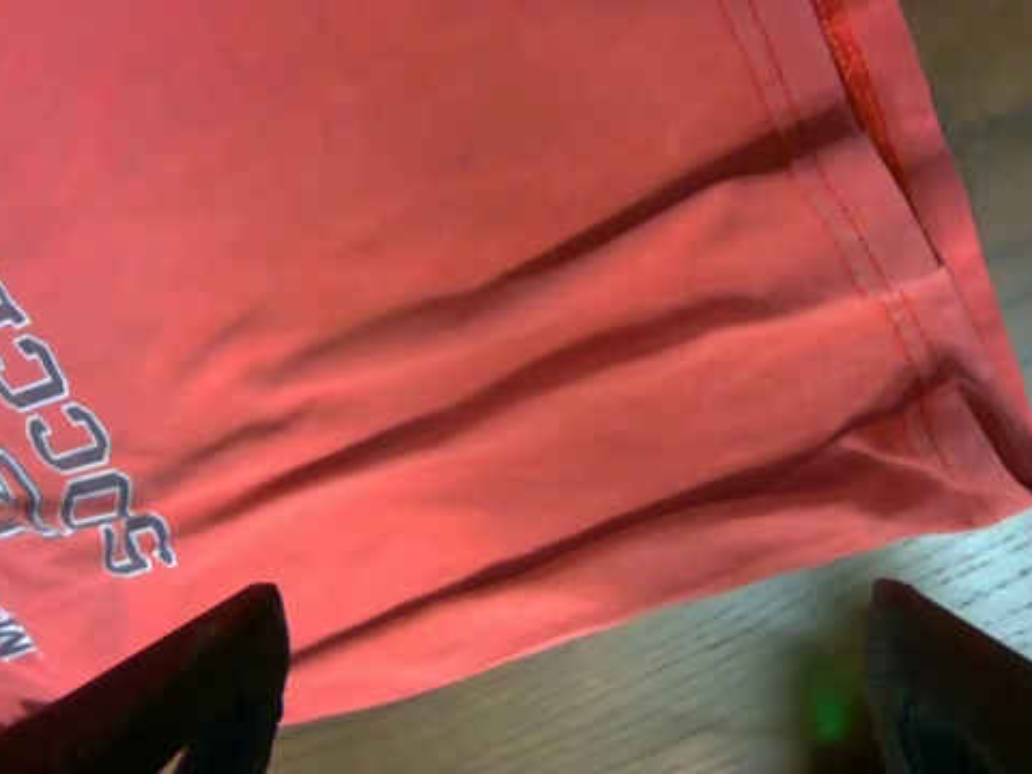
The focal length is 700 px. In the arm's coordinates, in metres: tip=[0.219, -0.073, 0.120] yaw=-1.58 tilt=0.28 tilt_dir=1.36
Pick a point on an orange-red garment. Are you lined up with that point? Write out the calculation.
Orange-red garment: pixel (443, 312)
Spot straight below the gripper: (690, 345)
Error right in the picture ~ -0.083 m
Error up in the picture ~ 0.003 m
Picture right, in the arm's axes = (cos(yaw), sin(yaw)) = (cos(-1.58), sin(-1.58)) = (-0.009, -1.000)
Picture up, in the arm's axes = (-sin(yaw), cos(yaw)) = (1.000, -0.009)
Move = error right * picture right + error up * picture up = -0.083 * (-0.009, -1.000) + 0.003 * (1.000, -0.009) = (0.004, 0.083) m
Target = tip + move = (0.219, -0.073) + (0.004, 0.083) = (0.223, 0.010) m
Length of the move = sqrt(0.004**2 + 0.083**2) = 0.083 m
Lined up (within 0.02 m)? 0.083 >= 0.02, so no
